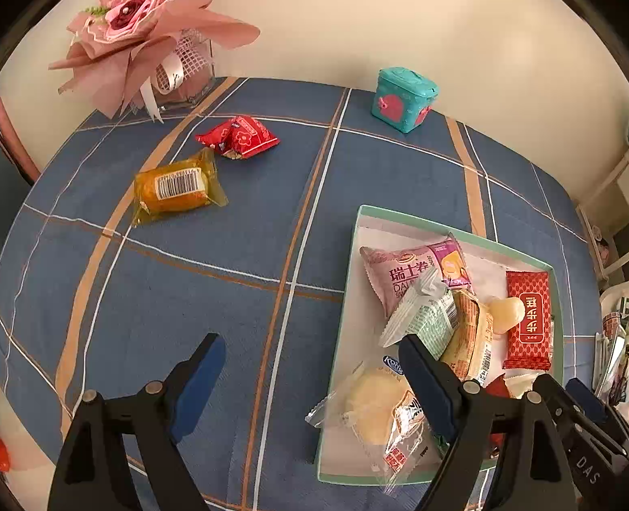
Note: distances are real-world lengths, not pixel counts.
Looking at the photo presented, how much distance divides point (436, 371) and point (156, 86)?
40.4 cm

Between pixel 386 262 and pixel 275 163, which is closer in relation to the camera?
pixel 386 262

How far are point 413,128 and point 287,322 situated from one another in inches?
13.45

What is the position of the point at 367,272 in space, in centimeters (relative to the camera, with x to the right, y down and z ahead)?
(4.5, 1.4, 20.9)

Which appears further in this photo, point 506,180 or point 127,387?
point 506,180

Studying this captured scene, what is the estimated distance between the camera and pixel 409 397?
13.3 cm

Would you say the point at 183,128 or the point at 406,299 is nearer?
the point at 406,299

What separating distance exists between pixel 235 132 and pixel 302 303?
7.61 inches

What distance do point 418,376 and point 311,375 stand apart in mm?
116

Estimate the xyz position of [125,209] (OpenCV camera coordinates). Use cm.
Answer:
(-22.9, -6.0, 23.4)

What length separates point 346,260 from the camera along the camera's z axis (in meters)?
0.227

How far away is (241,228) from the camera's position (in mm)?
234

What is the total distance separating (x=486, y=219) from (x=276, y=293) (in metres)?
0.280

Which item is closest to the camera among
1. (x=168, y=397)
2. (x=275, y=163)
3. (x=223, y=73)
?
(x=168, y=397)

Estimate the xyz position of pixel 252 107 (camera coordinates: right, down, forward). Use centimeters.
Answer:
(-9.5, -23.3, 32.9)

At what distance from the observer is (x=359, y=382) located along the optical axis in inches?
5.78

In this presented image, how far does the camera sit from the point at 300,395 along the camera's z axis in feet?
0.567

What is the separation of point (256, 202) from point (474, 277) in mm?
247

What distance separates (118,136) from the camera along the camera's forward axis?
302mm

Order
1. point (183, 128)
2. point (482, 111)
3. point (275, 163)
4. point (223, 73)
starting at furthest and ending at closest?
point (223, 73)
point (482, 111)
point (183, 128)
point (275, 163)

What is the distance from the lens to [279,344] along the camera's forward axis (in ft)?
0.622

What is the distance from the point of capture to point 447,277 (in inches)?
7.34

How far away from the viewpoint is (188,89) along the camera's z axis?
0.314 m
